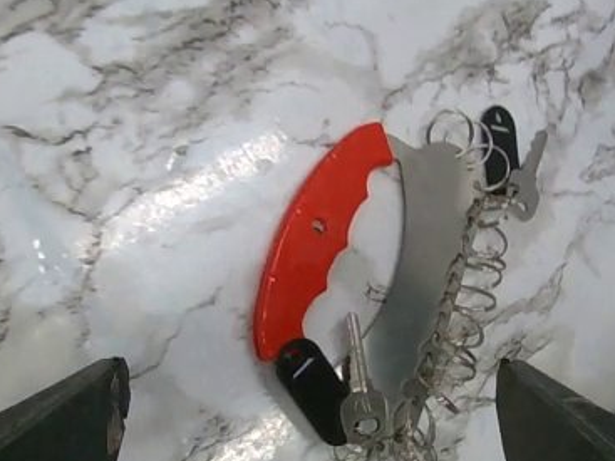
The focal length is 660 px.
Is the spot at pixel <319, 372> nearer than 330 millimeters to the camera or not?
Yes
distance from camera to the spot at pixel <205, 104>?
272 millimeters
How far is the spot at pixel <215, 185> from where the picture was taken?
267 millimeters
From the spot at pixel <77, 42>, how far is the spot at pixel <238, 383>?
142 millimeters
